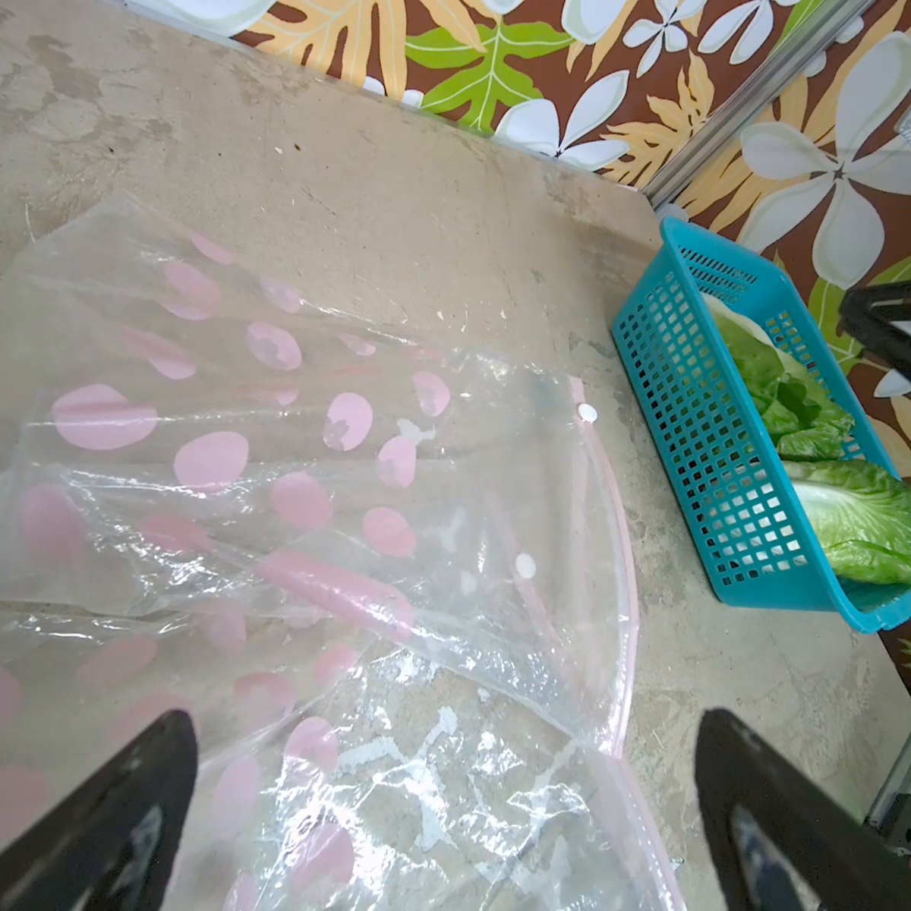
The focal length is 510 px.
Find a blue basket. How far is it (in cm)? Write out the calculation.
Position in the image: (762, 555)
Edge pixels: (662, 249), (855, 628)
Apparent size = sqrt((855 - 662)^2 + (628 - 249)^2) = 425 px
Actual size: about 31.5 cm
Depth = focal length * actual size / apparent size = 510 * 31.5 / 425 = 37.8 cm
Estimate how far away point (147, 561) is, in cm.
23.0
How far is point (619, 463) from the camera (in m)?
0.45
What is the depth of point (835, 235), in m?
0.65
